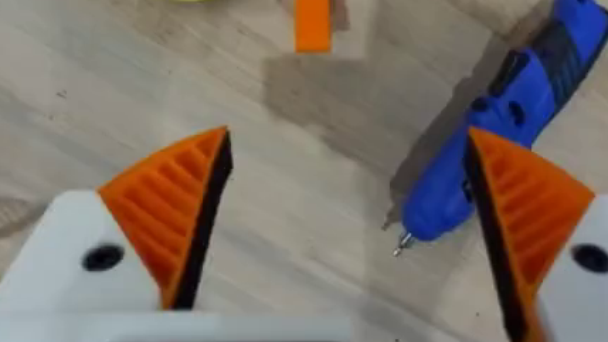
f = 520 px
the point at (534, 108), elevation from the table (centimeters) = 4.0
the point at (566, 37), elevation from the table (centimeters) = 3.4
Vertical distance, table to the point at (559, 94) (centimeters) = 3.7
